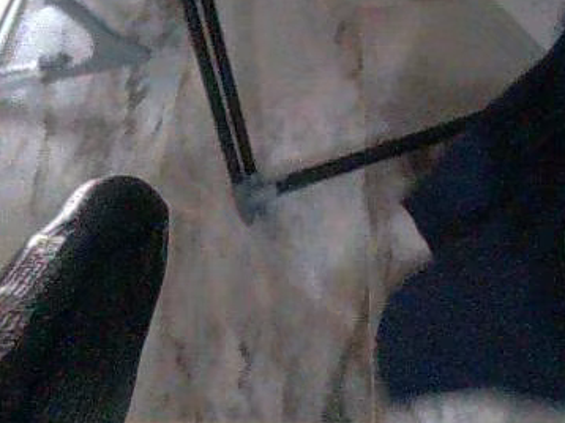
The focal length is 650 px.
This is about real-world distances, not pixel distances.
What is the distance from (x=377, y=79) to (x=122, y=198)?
956 mm

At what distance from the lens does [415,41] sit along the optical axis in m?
1.046

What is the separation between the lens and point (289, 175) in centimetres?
84.4

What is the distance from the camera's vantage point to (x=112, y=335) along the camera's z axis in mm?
79

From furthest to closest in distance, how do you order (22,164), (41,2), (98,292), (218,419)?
(41,2), (22,164), (218,419), (98,292)

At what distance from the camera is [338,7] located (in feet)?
3.621

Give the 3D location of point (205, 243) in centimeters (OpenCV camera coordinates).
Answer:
(-10.0, 4.2, 85.3)

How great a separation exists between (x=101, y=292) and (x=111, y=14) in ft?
3.682

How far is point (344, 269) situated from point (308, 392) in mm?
165

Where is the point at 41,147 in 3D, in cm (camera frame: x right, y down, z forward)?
(-35.3, -9.5, 95.8)

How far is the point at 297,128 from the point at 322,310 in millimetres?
297

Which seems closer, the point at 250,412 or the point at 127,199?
the point at 127,199

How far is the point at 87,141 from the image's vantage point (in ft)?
3.147

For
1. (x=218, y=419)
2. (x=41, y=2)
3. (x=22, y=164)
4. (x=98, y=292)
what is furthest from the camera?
(x=41, y=2)

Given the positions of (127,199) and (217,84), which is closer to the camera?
(127,199)

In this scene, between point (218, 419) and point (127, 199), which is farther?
point (218, 419)

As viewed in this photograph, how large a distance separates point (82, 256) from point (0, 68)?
108.9cm

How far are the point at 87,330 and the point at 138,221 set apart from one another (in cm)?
1.8

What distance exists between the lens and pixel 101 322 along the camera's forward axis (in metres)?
0.075

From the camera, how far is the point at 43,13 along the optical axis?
1.113 m

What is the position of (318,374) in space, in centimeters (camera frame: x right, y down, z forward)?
(4.2, 18.9, 74.7)

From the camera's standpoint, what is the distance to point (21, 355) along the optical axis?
0.063 m

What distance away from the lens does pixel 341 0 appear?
43.87 inches
